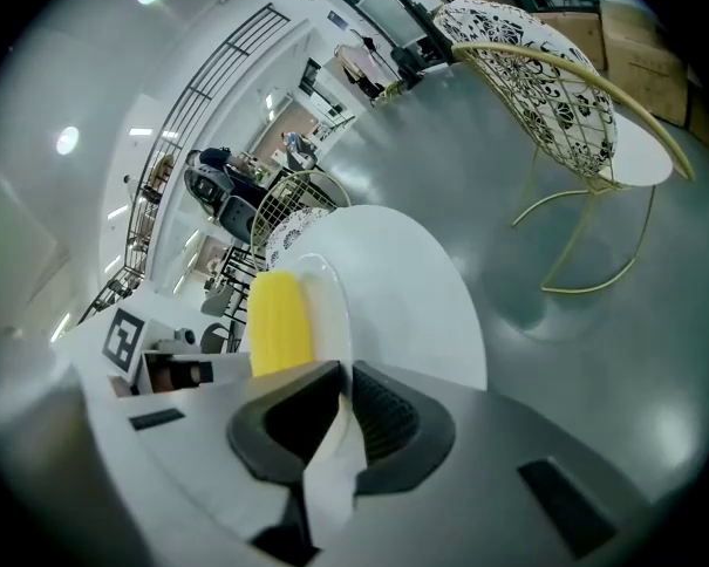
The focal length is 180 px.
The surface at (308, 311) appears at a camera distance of 13.6 cm.
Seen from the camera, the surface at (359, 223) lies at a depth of 23.2 cm.
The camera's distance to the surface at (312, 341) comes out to 13.0 cm.
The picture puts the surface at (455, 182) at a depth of 93.6 cm.
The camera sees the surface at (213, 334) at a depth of 169.8 cm.
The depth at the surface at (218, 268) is 217.8 cm.
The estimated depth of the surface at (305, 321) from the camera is 13.3 cm.
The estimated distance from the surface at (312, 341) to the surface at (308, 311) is 2.4 cm.
